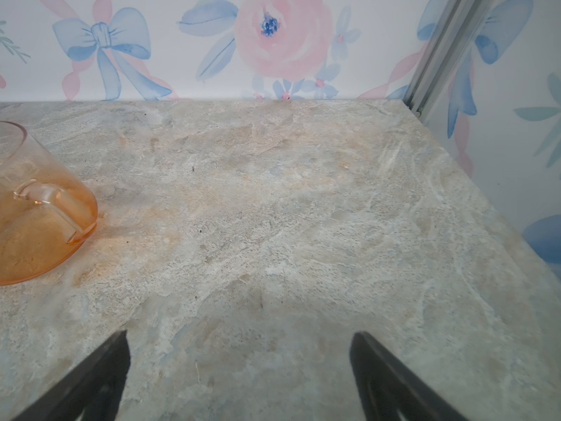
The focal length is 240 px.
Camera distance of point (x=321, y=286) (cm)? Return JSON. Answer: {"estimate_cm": 19.3}
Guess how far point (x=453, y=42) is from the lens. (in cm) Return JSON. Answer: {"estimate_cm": 37.9}
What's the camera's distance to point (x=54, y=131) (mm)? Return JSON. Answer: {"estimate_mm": 281}
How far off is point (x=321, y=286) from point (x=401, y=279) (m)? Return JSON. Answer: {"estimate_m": 0.065}
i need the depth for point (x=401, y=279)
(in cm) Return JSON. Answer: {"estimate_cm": 20.7}
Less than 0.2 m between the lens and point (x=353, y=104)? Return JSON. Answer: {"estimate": false}
